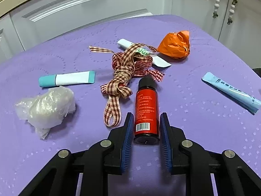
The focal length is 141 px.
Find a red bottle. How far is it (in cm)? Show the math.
Pixel: (146, 108)
Opposite edges: (134, 110), (158, 110)
Size in the image = 158 - 134 = 24 px
Real size ~ 2.2 cm
Depth = focal length * real size / size in the image = 141 * 2.2 / 24 = 12.9 cm
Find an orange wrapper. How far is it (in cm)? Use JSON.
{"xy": [175, 46], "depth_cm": 18.5}
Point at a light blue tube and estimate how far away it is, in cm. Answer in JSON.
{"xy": [231, 91], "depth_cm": 15.3}
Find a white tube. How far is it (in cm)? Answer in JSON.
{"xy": [160, 60], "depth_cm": 19.5}
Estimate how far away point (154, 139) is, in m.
0.115
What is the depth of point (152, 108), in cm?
12.7
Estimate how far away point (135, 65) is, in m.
0.170
